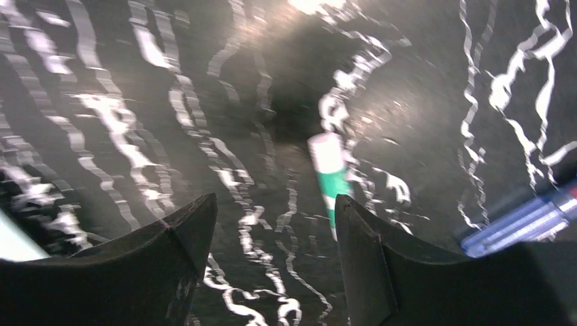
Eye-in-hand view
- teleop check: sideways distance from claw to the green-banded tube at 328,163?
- 3.6 centimetres to the right
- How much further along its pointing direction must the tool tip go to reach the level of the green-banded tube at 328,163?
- 4.8 centimetres
